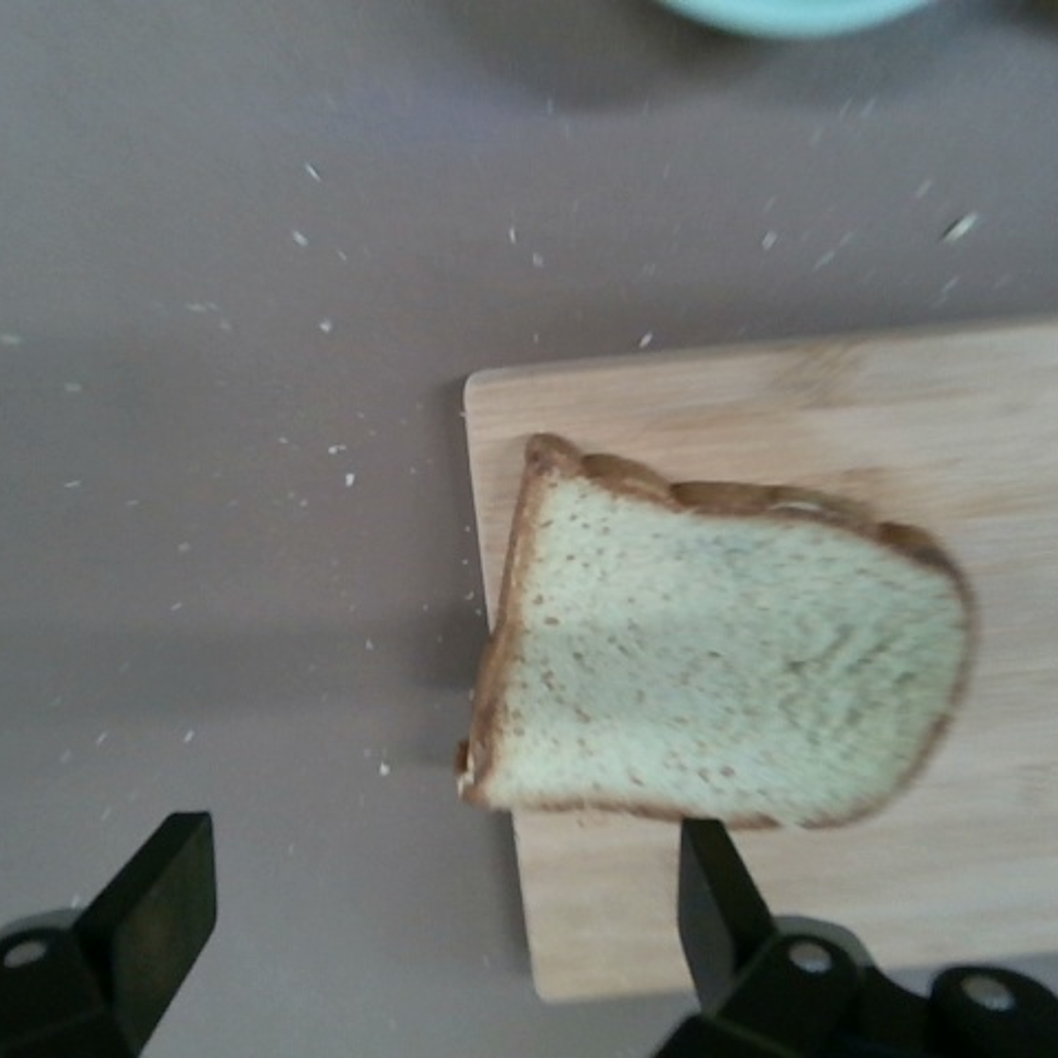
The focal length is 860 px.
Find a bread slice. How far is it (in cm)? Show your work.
Location: (741, 655)
Edges: (499, 616), (952, 713)
Span in pixels = √((952 − 499)² + (713 − 616)²) = 463 px
Real span ≈ 14.0 cm
Depth = focal length × real span ÷ span in pixels = 860 × 14.0 ÷ 463 = 26.0 cm
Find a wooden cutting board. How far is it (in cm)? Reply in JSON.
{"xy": [1026, 441], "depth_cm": 24.1}
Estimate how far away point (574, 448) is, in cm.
23.9
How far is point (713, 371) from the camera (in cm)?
23.2
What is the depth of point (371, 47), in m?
0.211
